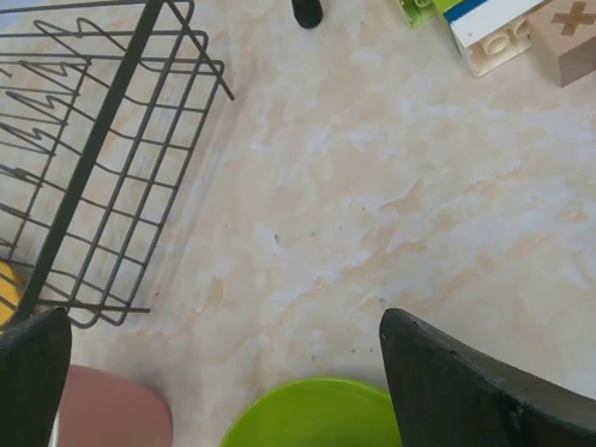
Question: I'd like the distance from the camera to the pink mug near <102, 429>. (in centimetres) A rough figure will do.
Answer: 27 centimetres

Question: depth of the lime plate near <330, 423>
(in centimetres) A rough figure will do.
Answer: 28 centimetres

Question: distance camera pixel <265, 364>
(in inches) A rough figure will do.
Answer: 13 inches

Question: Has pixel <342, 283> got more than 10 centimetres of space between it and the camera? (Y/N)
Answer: Y

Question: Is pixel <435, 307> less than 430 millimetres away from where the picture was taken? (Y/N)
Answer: Y

